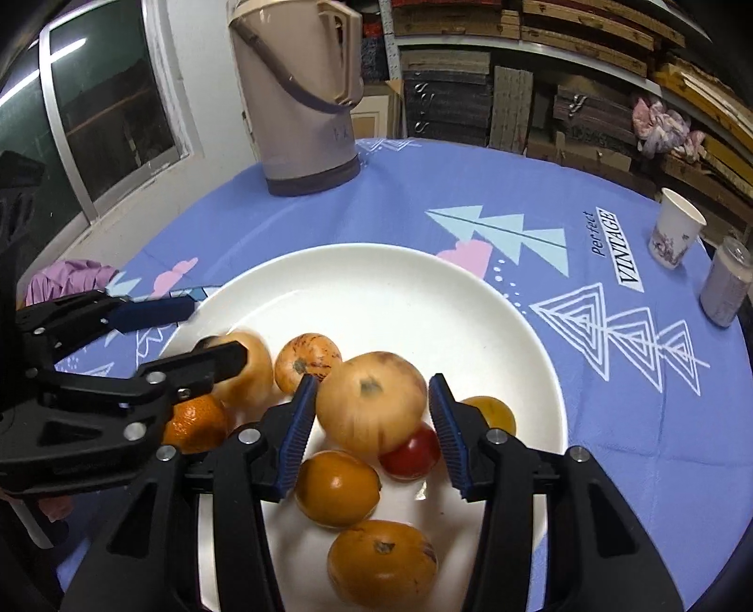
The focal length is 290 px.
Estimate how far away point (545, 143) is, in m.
0.908
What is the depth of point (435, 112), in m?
1.040
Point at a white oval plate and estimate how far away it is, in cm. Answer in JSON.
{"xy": [406, 302], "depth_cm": 20.2}
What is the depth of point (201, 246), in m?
0.334
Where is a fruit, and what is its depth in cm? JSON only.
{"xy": [372, 398], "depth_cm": 10.6}
